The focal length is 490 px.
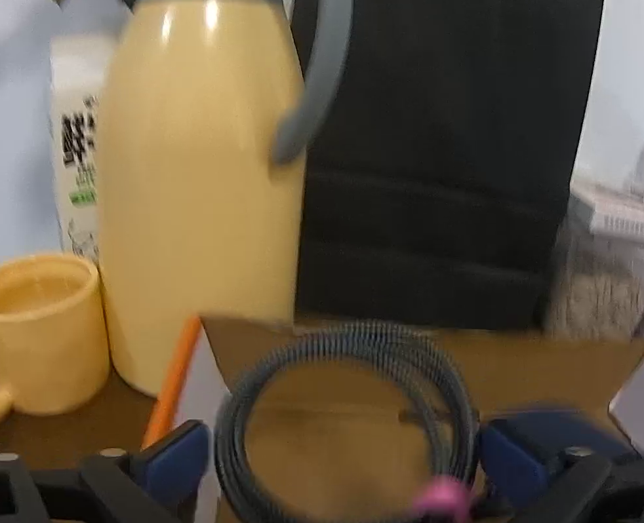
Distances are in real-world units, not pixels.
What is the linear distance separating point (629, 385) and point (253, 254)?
295mm

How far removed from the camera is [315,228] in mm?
423

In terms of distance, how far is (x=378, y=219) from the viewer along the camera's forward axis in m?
0.416

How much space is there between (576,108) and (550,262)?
0.491ft

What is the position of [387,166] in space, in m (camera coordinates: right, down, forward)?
(0.054, -0.079, 0.401)

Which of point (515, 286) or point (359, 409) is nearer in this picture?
point (359, 409)

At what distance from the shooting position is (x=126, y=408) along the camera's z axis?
0.297 m

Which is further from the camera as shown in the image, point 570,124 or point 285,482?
point 570,124

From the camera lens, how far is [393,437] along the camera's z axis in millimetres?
298

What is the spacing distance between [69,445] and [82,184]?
0.197 m

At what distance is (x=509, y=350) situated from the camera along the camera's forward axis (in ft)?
0.982

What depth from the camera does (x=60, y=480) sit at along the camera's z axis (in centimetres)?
8.1

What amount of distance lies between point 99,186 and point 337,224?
0.207 metres

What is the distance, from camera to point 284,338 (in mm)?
288

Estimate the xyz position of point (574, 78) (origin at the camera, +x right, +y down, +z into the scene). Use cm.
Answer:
(20.4, -15.5, 34.4)

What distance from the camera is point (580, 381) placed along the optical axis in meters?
0.315

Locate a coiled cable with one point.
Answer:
(343, 438)

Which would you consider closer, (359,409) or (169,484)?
(169,484)
